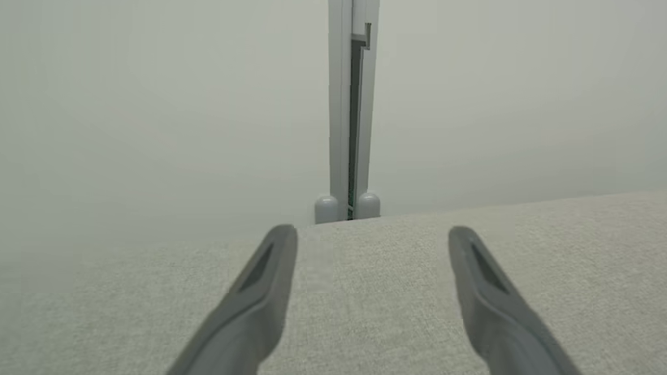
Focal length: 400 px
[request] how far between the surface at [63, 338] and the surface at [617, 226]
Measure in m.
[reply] roughly 0.427 m
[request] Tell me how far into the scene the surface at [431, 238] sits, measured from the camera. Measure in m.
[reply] roughly 0.324 m
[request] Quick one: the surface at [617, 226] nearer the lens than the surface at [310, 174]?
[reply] yes
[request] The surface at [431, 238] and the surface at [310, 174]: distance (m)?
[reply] roughly 0.334 m
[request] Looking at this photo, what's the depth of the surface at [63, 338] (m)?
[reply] roughly 0.238 m
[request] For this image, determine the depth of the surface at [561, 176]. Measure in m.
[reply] roughly 0.699 m
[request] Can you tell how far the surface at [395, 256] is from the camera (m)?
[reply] roughly 0.299 m
